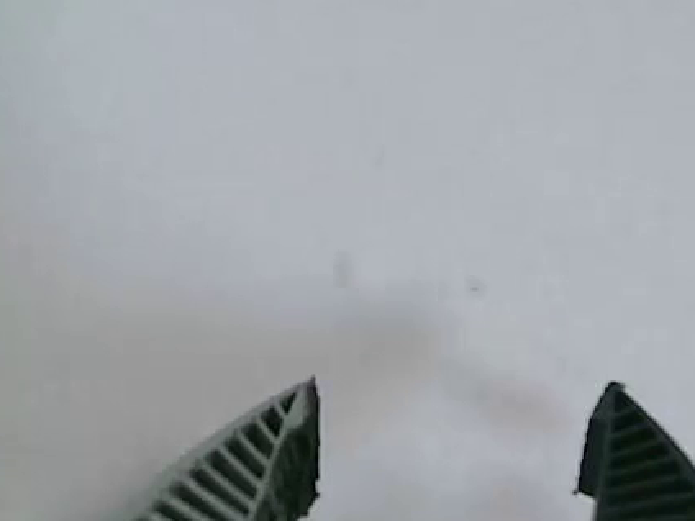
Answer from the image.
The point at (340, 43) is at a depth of 0.187m.
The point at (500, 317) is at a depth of 0.167m.
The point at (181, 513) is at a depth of 0.093m.
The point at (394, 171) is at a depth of 0.177m.
